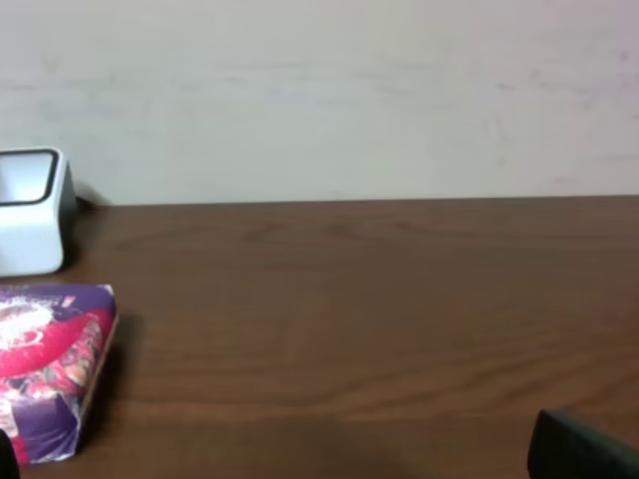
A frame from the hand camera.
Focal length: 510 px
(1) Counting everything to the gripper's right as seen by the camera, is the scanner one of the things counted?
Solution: no
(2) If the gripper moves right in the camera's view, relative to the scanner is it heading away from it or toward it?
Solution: away from it
